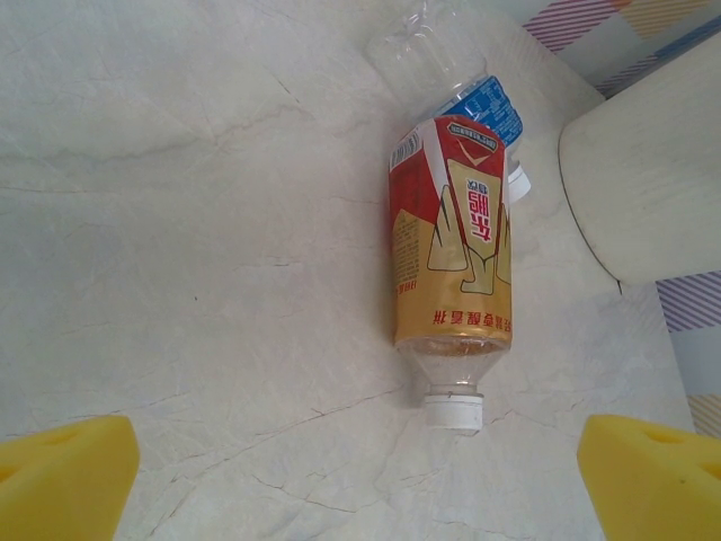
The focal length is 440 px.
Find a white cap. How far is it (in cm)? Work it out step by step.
Position in the image: (459, 411)
Endpoints: (426, 412), (481, 412)
Apparent size = 481 − 426 = 55 px
True size ≈ 2.8 cm
Depth = focal length × true size / apparent size = 440 × 2.8 / 55 = 22.4 cm
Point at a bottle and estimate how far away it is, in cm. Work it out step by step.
Position in the image: (446, 177)
Endpoints: (446, 116), (457, 428)
Apparent size = √((457 − 446)² + (428 − 116)²) = 312 px
True size ≈ 17.7 cm
Depth = focal length × true size / apparent size = 440 × 17.7 / 312 = 25.0 cm
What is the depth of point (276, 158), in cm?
25.1
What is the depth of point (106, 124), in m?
0.196
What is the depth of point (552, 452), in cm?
34.3
